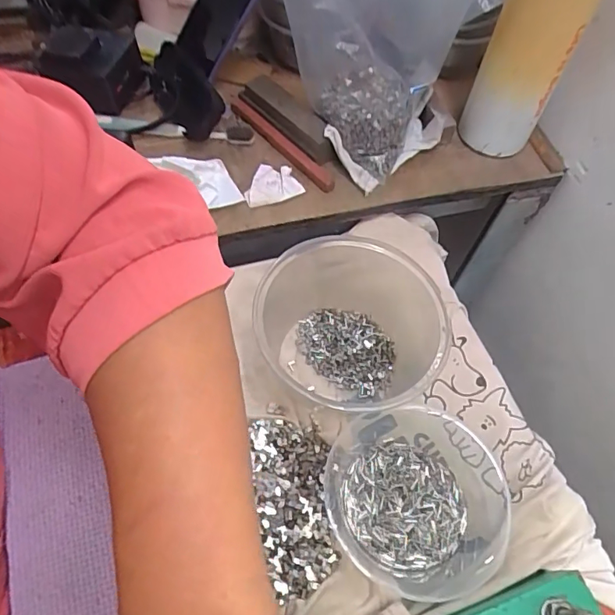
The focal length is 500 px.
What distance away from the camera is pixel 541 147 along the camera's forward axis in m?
0.52

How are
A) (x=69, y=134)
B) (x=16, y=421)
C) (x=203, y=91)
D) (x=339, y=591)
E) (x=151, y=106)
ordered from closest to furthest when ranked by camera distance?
(x=69, y=134), (x=339, y=591), (x=16, y=421), (x=203, y=91), (x=151, y=106)

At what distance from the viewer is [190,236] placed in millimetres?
209

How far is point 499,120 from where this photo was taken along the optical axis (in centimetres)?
47.2

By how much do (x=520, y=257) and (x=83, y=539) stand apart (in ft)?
1.74

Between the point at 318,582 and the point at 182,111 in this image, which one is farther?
the point at 182,111

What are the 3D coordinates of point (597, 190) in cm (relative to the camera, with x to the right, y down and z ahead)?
(27.9, -11.3, 47.8)

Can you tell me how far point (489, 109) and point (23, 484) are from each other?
50.6 centimetres

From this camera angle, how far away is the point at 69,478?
364mm

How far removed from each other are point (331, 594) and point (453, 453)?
0.14m

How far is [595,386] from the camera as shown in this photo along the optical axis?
1.821 feet

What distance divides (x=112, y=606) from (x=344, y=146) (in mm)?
412

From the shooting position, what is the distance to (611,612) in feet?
1.12

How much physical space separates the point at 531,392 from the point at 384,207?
324 mm

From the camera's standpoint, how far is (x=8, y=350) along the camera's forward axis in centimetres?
41.6

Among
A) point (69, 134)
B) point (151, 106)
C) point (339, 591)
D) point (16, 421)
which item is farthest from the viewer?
point (151, 106)

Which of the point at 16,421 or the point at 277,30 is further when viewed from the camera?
the point at 277,30

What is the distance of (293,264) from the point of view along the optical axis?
415 mm

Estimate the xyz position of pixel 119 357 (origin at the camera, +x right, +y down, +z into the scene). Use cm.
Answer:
(-6.8, 1.8, 18.1)

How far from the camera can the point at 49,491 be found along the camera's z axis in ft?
1.18

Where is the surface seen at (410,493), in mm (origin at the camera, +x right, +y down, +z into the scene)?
(75, 136, 362)

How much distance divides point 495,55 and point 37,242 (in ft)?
1.40

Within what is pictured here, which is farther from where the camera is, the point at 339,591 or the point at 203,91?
the point at 203,91
